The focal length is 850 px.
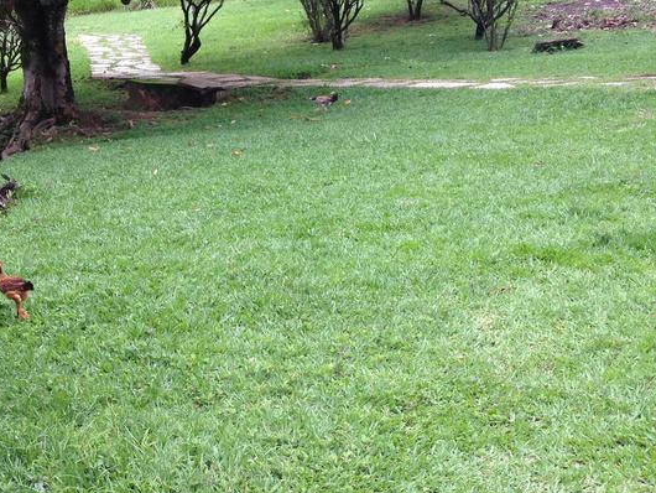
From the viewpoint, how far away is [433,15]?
23.9 m

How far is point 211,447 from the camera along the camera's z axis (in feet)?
10.4

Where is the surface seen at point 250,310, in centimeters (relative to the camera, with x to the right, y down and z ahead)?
(-42, 34, 453)

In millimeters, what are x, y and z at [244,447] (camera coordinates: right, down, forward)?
(-316, 761, 3171)

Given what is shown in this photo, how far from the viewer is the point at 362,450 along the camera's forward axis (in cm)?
317

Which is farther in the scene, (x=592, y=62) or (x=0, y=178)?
(x=592, y=62)

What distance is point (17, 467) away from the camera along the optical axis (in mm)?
2949

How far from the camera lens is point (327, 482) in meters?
2.97

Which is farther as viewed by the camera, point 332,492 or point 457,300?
point 457,300

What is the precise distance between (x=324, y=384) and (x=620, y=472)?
4.08 ft

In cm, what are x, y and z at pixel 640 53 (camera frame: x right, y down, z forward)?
(515, -317, 1494)

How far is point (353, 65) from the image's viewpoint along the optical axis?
1733 cm

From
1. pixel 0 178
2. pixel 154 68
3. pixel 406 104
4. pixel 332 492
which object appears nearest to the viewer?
pixel 332 492

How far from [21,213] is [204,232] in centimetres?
192

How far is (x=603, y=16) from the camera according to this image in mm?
20399

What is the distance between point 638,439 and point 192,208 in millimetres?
4318

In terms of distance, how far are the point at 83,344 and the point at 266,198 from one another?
302 cm

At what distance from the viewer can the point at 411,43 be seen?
65.6 feet

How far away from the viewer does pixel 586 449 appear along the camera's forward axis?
123 inches

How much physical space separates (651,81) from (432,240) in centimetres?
729

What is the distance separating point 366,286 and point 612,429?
1.82 meters

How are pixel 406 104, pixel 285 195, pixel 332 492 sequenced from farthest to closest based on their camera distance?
pixel 406 104, pixel 285 195, pixel 332 492

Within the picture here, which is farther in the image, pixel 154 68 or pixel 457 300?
pixel 154 68
